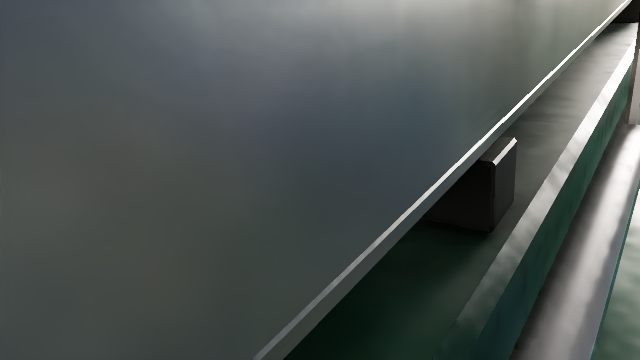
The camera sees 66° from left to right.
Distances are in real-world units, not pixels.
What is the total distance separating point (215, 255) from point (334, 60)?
0.245 ft

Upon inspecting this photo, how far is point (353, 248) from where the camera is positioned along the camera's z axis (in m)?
0.193

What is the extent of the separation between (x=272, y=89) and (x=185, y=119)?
0.105 ft

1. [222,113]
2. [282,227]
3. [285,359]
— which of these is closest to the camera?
[222,113]

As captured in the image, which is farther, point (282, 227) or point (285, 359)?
point (285, 359)

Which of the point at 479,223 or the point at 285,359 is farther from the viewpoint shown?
the point at 479,223

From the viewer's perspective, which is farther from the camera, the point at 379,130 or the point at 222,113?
the point at 379,130

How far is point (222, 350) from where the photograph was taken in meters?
0.140

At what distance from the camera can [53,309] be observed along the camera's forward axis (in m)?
0.098

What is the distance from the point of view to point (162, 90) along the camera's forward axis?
0.363ft

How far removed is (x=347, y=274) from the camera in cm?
19.3

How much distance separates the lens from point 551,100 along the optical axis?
570 mm

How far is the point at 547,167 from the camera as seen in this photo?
0.405 meters

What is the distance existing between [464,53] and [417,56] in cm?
5.7

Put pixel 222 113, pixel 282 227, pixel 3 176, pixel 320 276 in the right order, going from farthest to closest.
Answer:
pixel 320 276
pixel 282 227
pixel 222 113
pixel 3 176

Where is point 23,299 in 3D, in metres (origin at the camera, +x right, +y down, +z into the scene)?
(-0.056, 0.022, 0.093)

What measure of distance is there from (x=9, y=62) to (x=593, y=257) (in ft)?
1.065

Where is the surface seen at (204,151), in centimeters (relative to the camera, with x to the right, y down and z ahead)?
(-2.9, -0.7, 12.4)

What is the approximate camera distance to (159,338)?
121 mm

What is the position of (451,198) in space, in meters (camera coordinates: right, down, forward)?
(0.087, 0.012, 0.326)

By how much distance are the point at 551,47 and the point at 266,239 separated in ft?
1.215

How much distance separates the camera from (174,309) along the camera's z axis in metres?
0.123

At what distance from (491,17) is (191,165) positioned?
0.227 m
